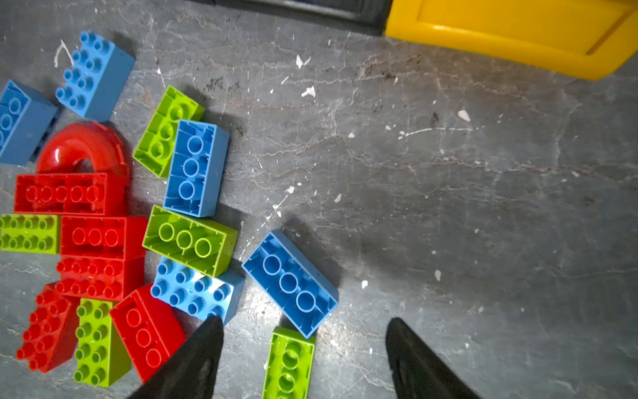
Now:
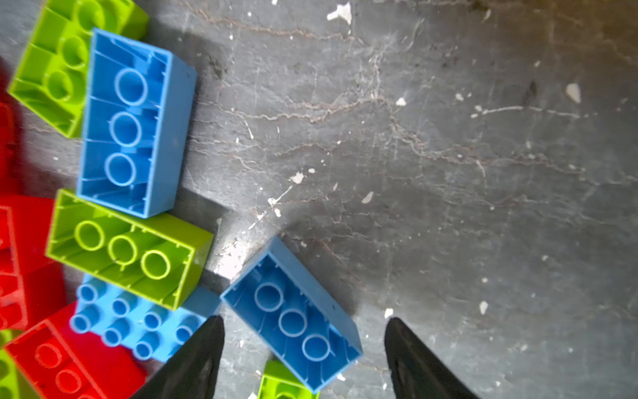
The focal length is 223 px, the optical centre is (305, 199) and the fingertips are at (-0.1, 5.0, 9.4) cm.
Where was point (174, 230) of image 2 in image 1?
[214, 225]
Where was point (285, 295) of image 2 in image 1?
[283, 264]
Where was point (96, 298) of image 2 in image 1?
[167, 273]
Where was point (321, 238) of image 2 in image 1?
[309, 229]
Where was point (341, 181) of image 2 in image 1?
[319, 188]
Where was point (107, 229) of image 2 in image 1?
[177, 228]
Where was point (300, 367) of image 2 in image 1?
[297, 318]
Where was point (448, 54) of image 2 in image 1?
[376, 104]
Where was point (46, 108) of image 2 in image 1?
[148, 163]
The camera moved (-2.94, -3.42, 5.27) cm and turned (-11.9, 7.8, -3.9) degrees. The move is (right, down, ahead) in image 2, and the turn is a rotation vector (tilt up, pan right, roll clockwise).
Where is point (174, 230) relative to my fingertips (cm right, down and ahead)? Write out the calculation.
In image 1: (214, 225)
Lens distortion: small
Without the rotation = (214, 225) rotated by (11.9, -7.8, 3.9) degrees = (176, 171)
Disparity in y = 171 - 230 = -59 px
Pixels from centre = 171 - 199 = -28 px
Depth = (focal length * move down - pixels from centre * move ahead) / disparity = (223 * (-3.42) - (-28) * 5.27) / (-59) = (-762.66 - (-147.56)) / (-59) = -615.1 / (-59) = 10.4 cm
Right of the camera = (x - centre x) * depth / focal length = (174 - 305) * 10.4 / 223 = -6.1 cm
Down from the camera = (y - centre y) * depth / focal length = (230 - 199) * 10.4 / 223 = 1.4 cm
From the fingertips = (right, down, depth) - fingertips = (-6.1, 1.4, 10.4) - (-0.1, 5.0, 9.4) = (-6.0, -3.6, 1.0) cm
Would the fingertips close on that exact spot? no
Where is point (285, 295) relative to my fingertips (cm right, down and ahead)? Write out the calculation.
In image 1: (283, 264)
Lens distortion: small
Without the rotation = (283, 264) rotated by (11.9, -7.8, 3.9) degrees = (250, 214)
Disparity in y = 214 - 295 = -81 px
Pixels from centre = 214 - 199 = 15 px
Depth = (focal length * move down - pixels from centre * move ahead) / disparity = (223 * (-3.42) - 15 * 5.27) / (-81) = (-762.66 - 79.05) / (-81) = -841.71 / (-81) = 10.4 cm
Right of the camera ≈ -0.9 cm
Down from the camera ≈ 4.2 cm
From the fingertips = (right, down, depth) - fingertips = (-0.9, 4.2, 10.4) - (-0.1, 5.0, 9.4) = (-0.8, -0.8, 1.0) cm
Would the fingertips close on that exact spot? maybe
